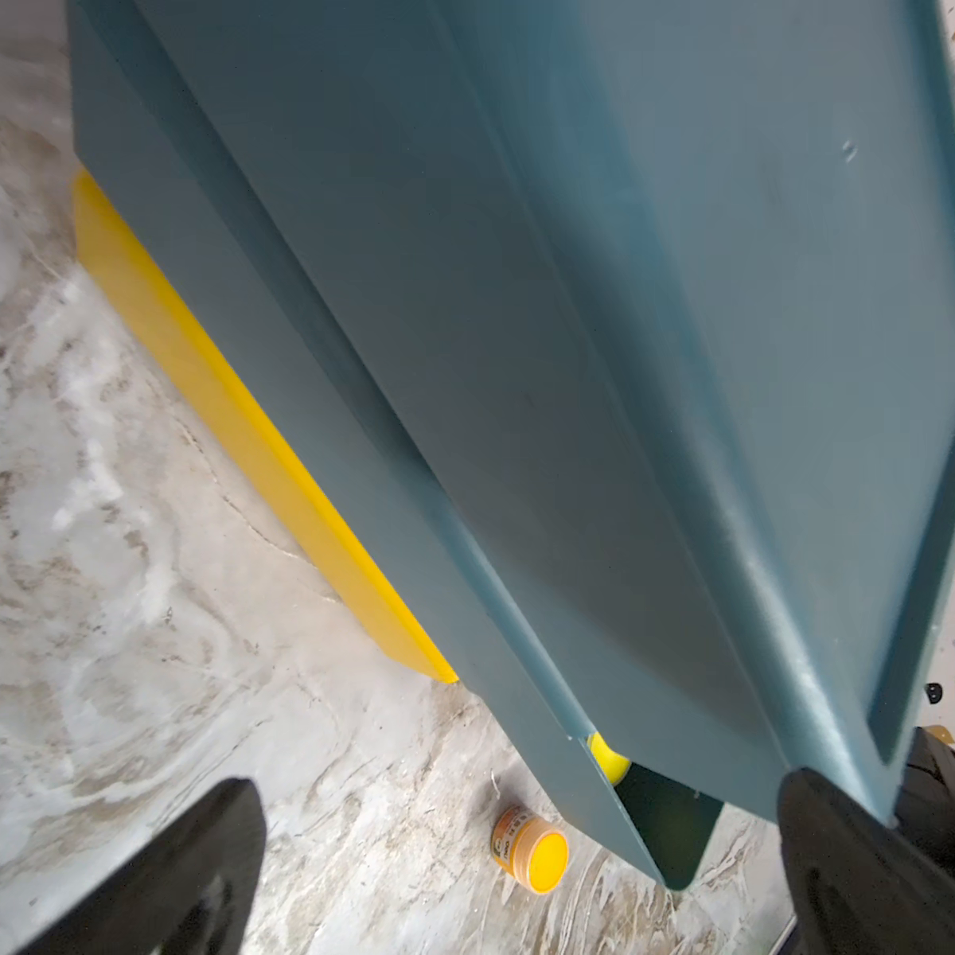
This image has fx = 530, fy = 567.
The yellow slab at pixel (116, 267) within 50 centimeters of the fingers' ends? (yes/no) yes
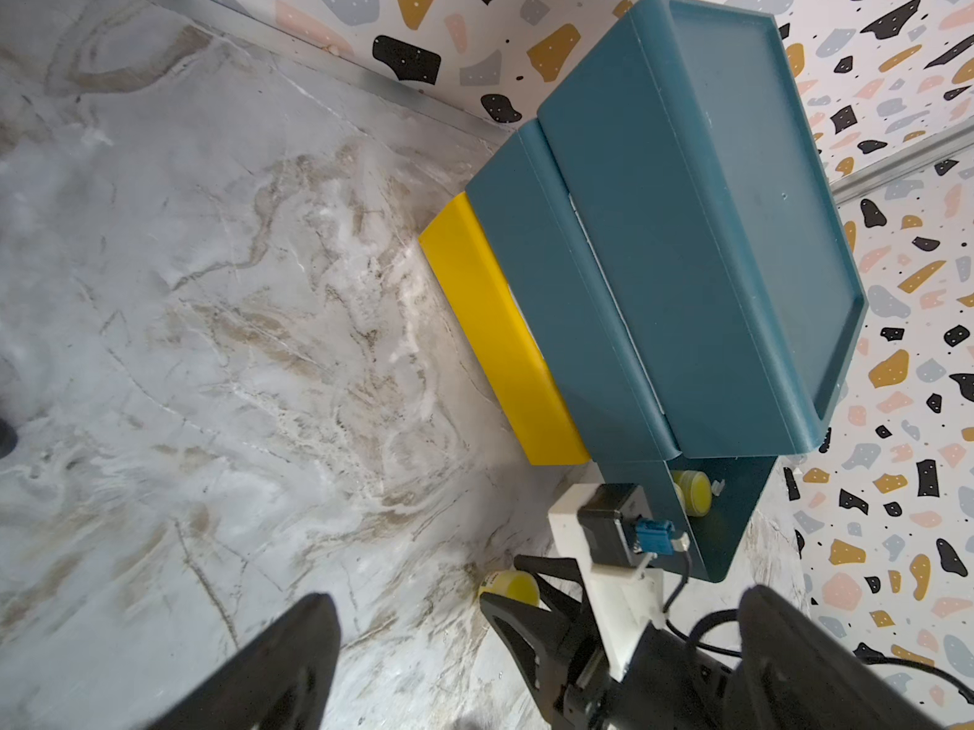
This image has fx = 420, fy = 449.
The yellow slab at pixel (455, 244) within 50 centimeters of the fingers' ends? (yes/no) yes
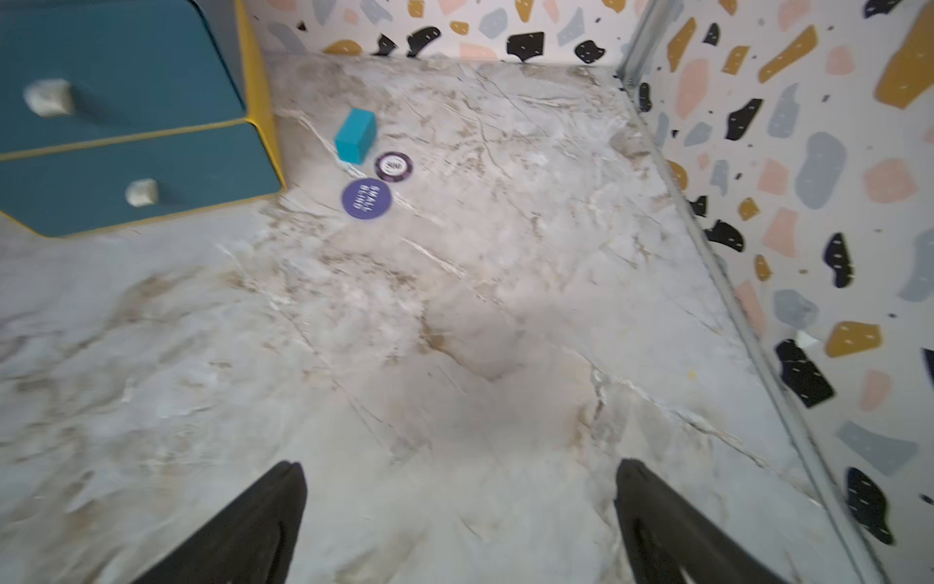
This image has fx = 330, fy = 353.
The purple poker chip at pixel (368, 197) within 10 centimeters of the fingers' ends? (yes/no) no
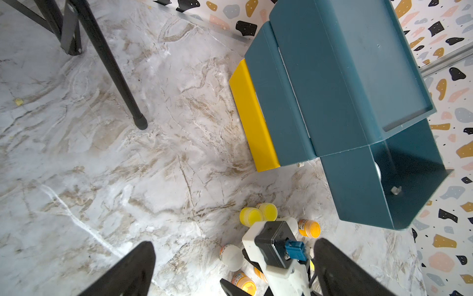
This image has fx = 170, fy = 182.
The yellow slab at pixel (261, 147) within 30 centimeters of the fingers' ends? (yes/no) yes
